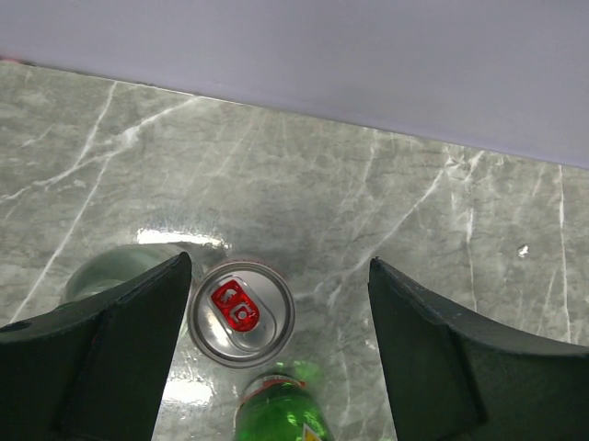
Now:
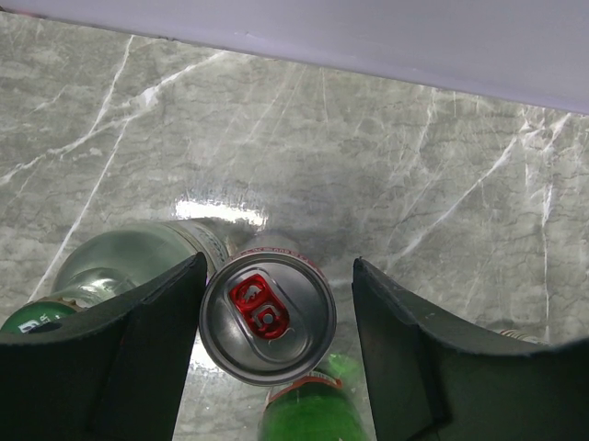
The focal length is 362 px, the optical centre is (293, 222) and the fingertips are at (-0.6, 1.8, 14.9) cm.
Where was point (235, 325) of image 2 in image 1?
[215, 321]
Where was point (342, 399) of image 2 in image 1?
[308, 397]
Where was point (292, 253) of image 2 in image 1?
[262, 264]
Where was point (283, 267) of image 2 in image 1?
[255, 274]
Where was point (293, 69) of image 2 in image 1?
[257, 113]
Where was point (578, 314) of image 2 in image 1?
[499, 315]
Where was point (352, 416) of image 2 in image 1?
[317, 413]
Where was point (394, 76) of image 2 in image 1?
[342, 119]
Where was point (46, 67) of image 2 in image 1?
[34, 108]
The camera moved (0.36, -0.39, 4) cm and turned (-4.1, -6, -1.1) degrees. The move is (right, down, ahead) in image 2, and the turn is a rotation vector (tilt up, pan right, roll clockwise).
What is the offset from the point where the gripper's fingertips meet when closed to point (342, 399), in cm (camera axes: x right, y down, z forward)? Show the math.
Same point in image 1: (308, 397)
Lens distortion: small
Corrected for the turn = (308, 397) rotated by (4.1, 6, 1.1) degrees = (342, 368)
Shift in y = 368 − 399 = -31 px
Pixels from centre = 368 − 222 = 146 px
Depth = (focal length × move down − pixels from centre × move ahead) / shift = (362 × (-0.39) − 146 × 4) / (-31) = (-141.18 − 584) / (-31) = -725.18 / (-31) = 23.4 cm
Right of the camera = (x − centre x) × depth / focal length = (342 − 293) × 23.4 / 362 = 3.2 cm
Down from the camera = (y − centre y) × depth / focal length = (399 − 222) × 23.4 / 362 = 11.4 cm
From the fingertips = (right, down, depth) − fingertips = (3.2, 11.4, 23.4) − (-0.6, 1.8, 14.9) = (3.8, 9.6, 8.5) cm
Would the fingertips close on that exact spot? no
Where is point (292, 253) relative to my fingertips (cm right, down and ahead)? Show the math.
Same point in image 1: (262, 264)
Lens distortion: small
Corrected for the turn = (262, 264) rotated by (4.1, 6, 1.1) degrees = (300, 238)
Shift in y = 238 − 253 = -15 px
Pixels from centre = 238 − 222 = 16 px
Depth = (focal length × move down − pixels from centre × move ahead) / shift = (362 × (-0.39) − 16 × 4) / (-15) = (-141.18 − 64) / (-15) = -205.18 / (-15) = 13.7 cm
Right of the camera = (x − centre x) × depth / focal length = (292 − 293) × 13.7 / 362 = 0.0 cm
Down from the camera = (y − centre y) × depth / focal length = (253 − 222) × 13.7 / 362 = 1.2 cm
From the fingertips = (right, down, depth) − fingertips = (0.0, 1.2, 13.7) − (-0.6, 1.8, 14.9) = (0.6, -0.6, -1.2) cm
Would the fingertips close on that exact spot? maybe
